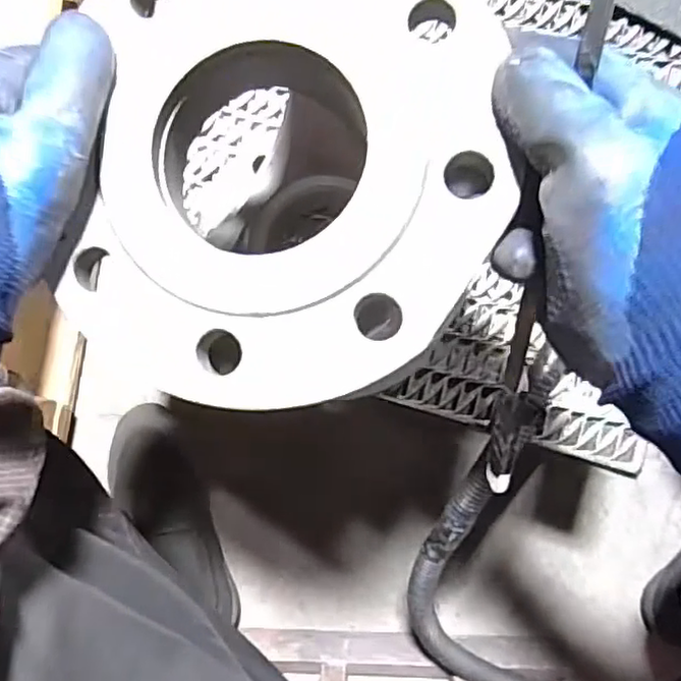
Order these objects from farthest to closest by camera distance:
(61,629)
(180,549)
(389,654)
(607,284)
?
(389,654)
(180,549)
(61,629)
(607,284)

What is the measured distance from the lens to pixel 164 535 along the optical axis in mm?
566

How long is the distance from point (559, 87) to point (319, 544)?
554 millimetres

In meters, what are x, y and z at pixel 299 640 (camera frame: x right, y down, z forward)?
(-0.040, 0.293, 0.637)

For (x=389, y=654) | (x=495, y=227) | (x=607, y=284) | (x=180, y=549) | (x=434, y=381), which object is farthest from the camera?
(x=389, y=654)

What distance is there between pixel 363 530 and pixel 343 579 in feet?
0.18

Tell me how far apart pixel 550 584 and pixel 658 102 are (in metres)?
0.55

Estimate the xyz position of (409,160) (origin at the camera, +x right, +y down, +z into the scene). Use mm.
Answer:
(25, -65, 239)

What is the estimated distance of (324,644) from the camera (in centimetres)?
63.2

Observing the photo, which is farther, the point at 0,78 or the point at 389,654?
the point at 389,654

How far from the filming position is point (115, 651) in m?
0.30

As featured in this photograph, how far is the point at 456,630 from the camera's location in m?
0.65

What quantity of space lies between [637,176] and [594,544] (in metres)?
0.56

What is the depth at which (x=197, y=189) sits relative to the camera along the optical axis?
1.576 feet

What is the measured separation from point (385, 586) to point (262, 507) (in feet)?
0.48

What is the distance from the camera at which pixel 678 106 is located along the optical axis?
8.17 inches

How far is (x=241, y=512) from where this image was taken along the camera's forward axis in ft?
2.19

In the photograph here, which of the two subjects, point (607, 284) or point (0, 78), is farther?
point (0, 78)

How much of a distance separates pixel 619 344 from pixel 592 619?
54.3 centimetres

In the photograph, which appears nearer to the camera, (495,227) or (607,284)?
(607,284)

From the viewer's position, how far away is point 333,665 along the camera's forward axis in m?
0.62

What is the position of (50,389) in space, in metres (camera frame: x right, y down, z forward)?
(-0.295, 0.050, 0.649)

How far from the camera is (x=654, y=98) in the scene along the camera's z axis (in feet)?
0.69
